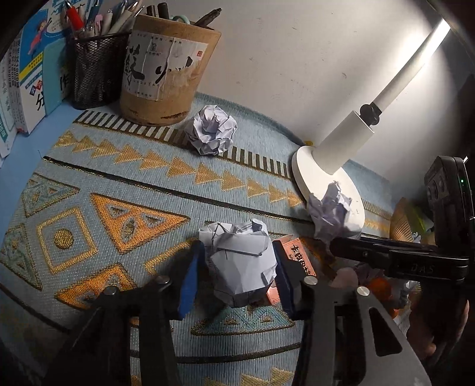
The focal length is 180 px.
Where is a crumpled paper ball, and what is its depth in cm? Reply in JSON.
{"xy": [240, 264], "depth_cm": 8.5}
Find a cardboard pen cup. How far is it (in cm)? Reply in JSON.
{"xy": [166, 71], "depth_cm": 13.0}
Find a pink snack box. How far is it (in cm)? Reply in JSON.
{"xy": [300, 264], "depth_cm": 8.8}
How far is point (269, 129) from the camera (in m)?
0.276
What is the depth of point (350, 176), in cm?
33.8
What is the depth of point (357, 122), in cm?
18.7
